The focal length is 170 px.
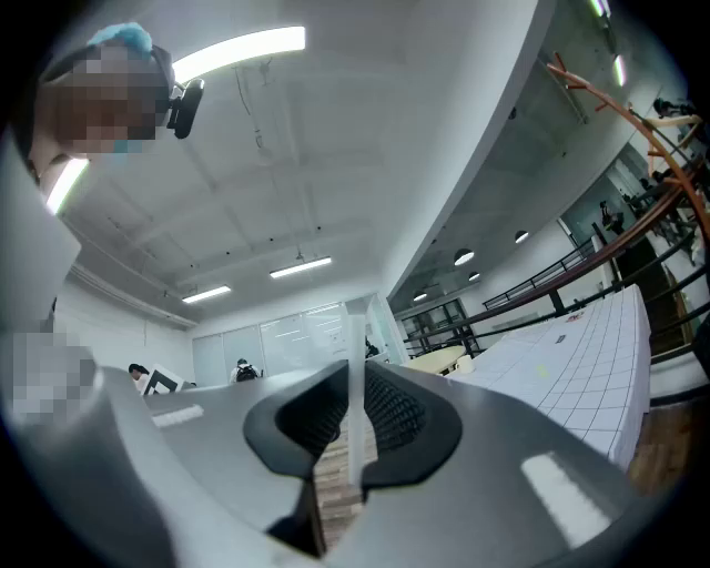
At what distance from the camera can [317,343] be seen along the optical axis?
11.961 feet

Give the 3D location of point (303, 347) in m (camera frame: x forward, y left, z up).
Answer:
(3.582, 1.243, -1.536)

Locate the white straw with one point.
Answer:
(355, 333)

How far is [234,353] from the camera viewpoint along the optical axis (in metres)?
3.350

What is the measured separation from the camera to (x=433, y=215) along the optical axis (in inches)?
71.35

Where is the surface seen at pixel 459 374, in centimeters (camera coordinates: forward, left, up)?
(83.9, -61.7, -56.5)

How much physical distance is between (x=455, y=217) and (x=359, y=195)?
298.2cm

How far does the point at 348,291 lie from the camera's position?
4.197 m

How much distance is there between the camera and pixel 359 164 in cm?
251.8

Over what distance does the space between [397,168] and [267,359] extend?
15.058 feet

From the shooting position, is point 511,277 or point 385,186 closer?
point 385,186

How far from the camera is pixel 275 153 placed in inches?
76.66

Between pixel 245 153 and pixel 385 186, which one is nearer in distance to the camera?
pixel 245 153

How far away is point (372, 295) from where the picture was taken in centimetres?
428.9

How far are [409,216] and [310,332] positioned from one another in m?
3.195

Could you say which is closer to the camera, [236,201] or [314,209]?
[236,201]

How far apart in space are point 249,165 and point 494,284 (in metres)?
8.643

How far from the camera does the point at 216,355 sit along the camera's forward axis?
128.60 inches
